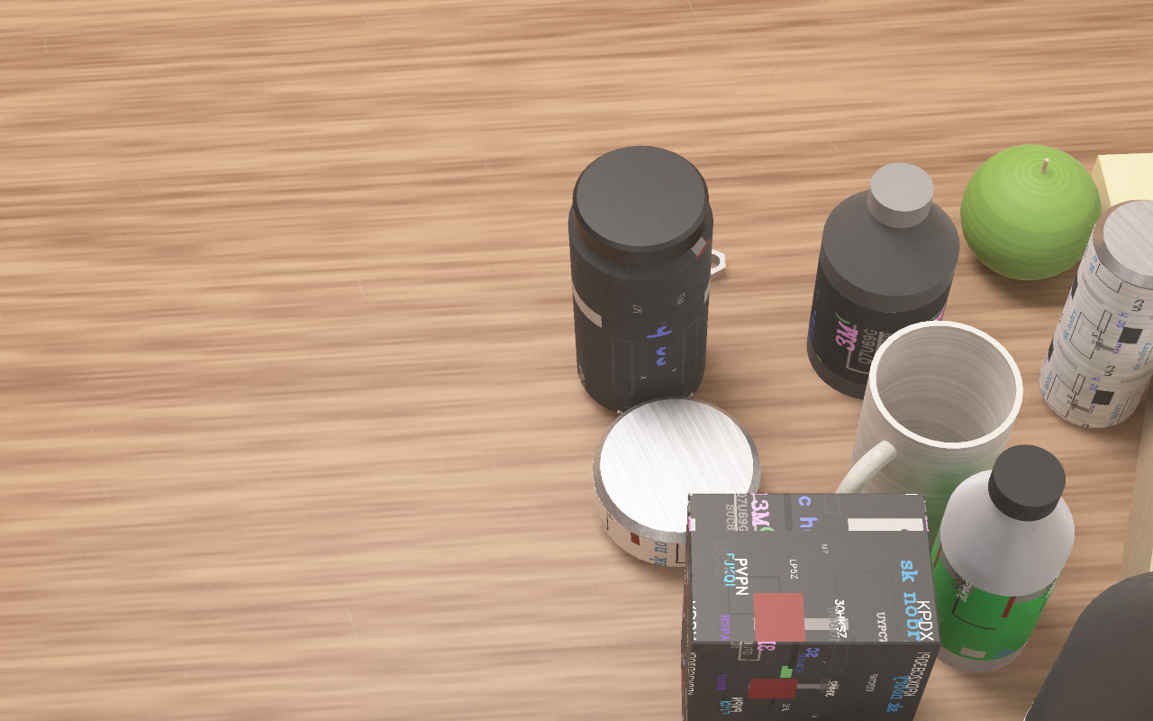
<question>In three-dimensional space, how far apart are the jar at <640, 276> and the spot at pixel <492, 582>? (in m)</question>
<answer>The distance is about 0.179 m.</answer>
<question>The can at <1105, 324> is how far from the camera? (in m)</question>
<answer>Estimated at 0.790 m.</answer>
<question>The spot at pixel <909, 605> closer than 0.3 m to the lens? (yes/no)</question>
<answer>No</answer>
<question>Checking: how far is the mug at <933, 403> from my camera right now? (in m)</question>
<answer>Somewhere near 0.836 m.</answer>
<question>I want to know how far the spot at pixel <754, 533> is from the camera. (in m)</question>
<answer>I'd estimate 0.661 m.</answer>
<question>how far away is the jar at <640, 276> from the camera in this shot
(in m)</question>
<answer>Around 0.769 m.</answer>
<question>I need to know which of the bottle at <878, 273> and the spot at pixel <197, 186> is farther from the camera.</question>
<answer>The spot at pixel <197, 186> is the more distant one.</answer>
